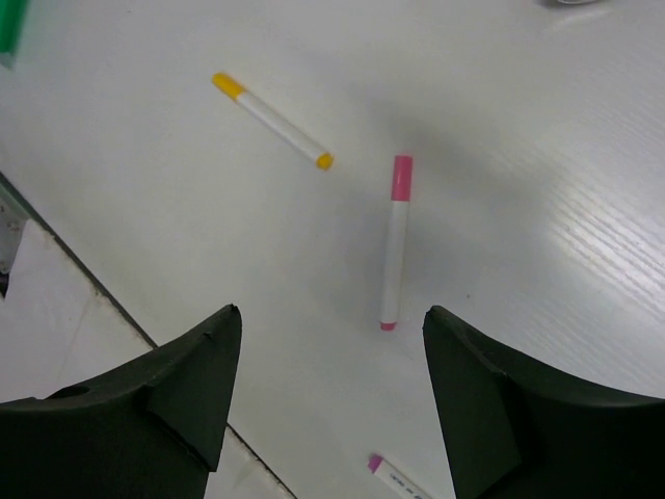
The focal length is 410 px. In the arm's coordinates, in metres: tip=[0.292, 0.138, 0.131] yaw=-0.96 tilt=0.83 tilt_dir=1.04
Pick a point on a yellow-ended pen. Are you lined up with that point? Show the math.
Yellow-ended pen: at (271, 120)
Spot straight below the gripper: (423, 262)
Offset right in the picture ~ -0.117 m
Offset up in the picture ~ 0.105 m
Picture right, in the arm's axes = (cos(yaw), sin(yaw)) = (cos(-0.96), sin(-0.96)) = (0.574, -0.819)
Picture up, in the arm's axes = (-sin(yaw), cos(yaw)) = (0.819, 0.574)
Move = offset right * picture right + offset up * picture up = -0.117 * (0.574, -0.819) + 0.105 * (0.819, 0.574) = (0.019, 0.156) m
Goal = tip + move = (0.292, 0.138) + (0.019, 0.156) = (0.311, 0.294) m
Distance to move = sqrt(0.019**2 + 0.156**2) = 0.157 m
Lined up (within 0.02 m)? 0.157 >= 0.02, so no
